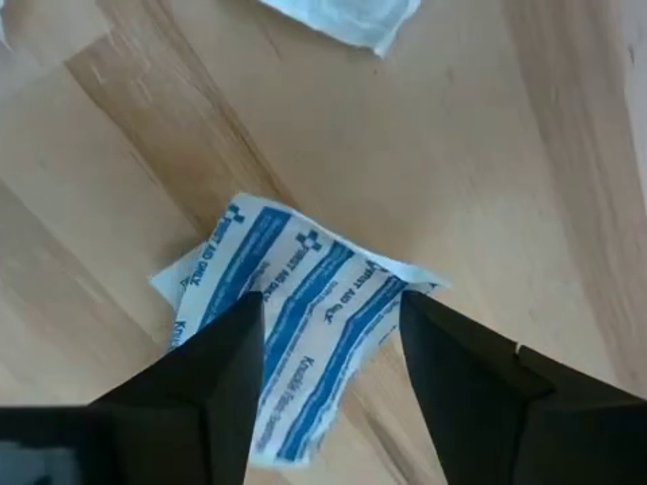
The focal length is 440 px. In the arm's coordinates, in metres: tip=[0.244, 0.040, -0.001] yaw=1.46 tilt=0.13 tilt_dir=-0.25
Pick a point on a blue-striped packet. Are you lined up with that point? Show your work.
Blue-striped packet: pixel (291, 317)
Where the gripper would land: (340, 309)
Error right in the image ≈ -0.012 m
Error up in the image ≈ -0.001 m
Image right, in the arm's axes = (cos(yaw), sin(yaw)) = (cos(1.46), sin(1.46)) = (0.111, 0.994)
Image up, in the arm's axes = (-sin(yaw), cos(yaw)) = (-0.994, 0.111)
Move = error right × image right + error up × image up = -0.012 × (0.111, 0.994) + (-0.001) × (-0.994, 0.111) = (0.000, -0.012) m
New position = tip + move = (0.244, 0.040) + (0.000, -0.012) = (0.244, 0.028) m
Distance to move = √(0.000² + (-0.012)²) = 0.012 m
Lined up (within 0.02 m)? 0.012 < 0.02, so yes
